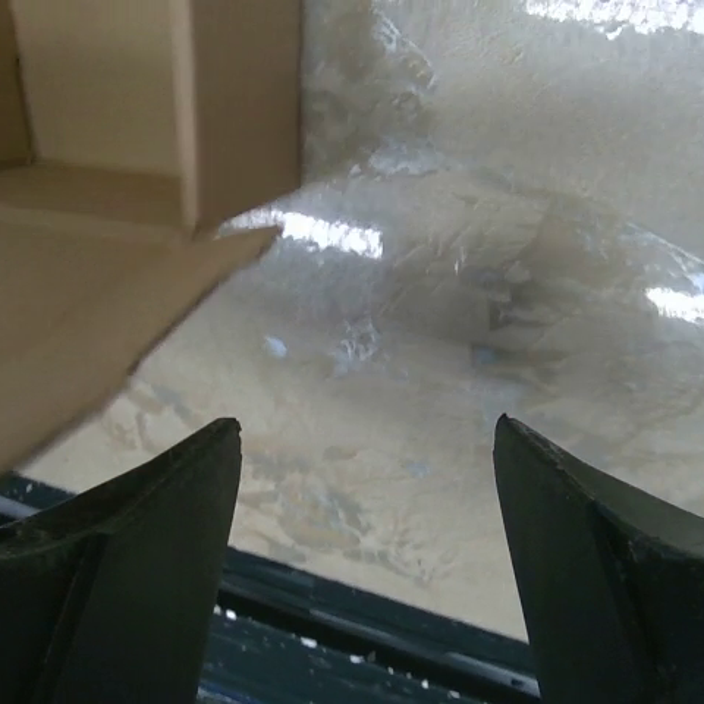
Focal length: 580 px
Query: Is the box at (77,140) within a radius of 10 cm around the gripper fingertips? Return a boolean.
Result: False
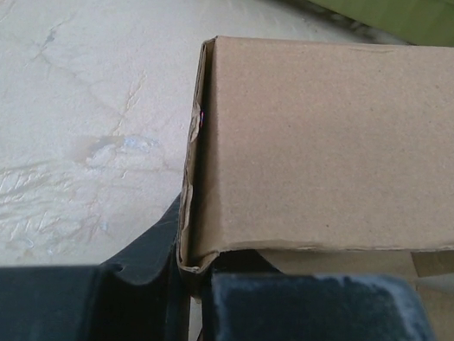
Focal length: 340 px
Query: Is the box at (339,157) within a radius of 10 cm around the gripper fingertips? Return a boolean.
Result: True
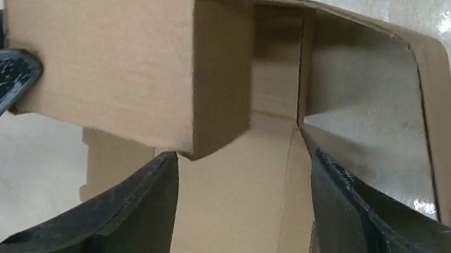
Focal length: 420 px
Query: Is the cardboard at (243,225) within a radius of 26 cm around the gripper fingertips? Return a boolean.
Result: True
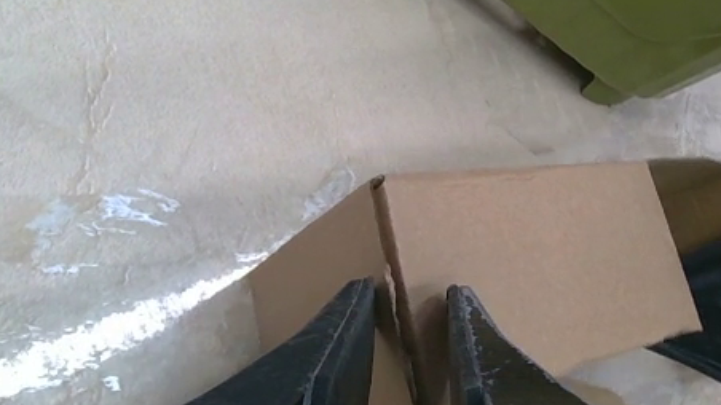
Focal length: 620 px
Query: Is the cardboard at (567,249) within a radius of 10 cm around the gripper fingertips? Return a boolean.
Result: True
